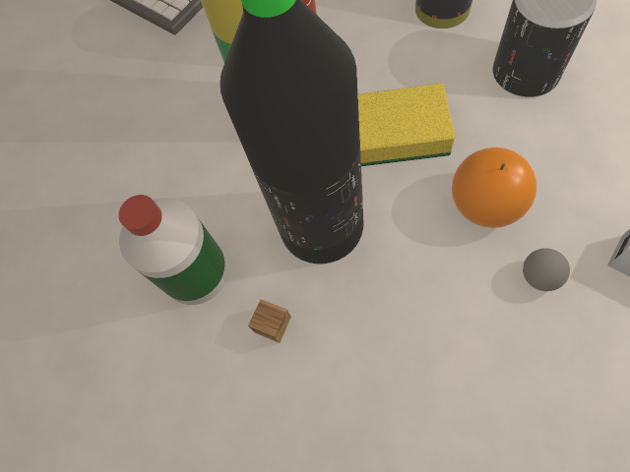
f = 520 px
More than 0.24 m between the camera and the block at (270, 321)?
Answer: Yes.
Pixel (552, 50) closer than the bottle at (171, 249)?
Answer: No.
Depth to pixel (415, 88), please. Answer in a sentence.
Answer: In this image, the depth of pixel (415, 88) is roughly 0.556 m.
Which object has the greater depth, pixel (327, 12) or the ball at (546, 269)? Answer in a sentence.
Answer: Out of pixel (327, 12) and the ball at (546, 269), the one further from the camera is pixel (327, 12).
Estimate depth: the can at (539, 43). Answer in a sentence.
Answer: The can at (539, 43) sits 0.503 m from the camera.
Camera-wise, pixel (321, 220) or pixel (361, 147), which is closer? Answer in a sentence.
Answer: In the depth comparison of pixel (321, 220) and pixel (361, 147), the closer one is pixel (321, 220).
If I'm looking through this camera, how far away is pixel (237, 2)? Answer in a sentence.
Answer: Along the camera's viewing axis, pixel (237, 2) is 0.415 m out.
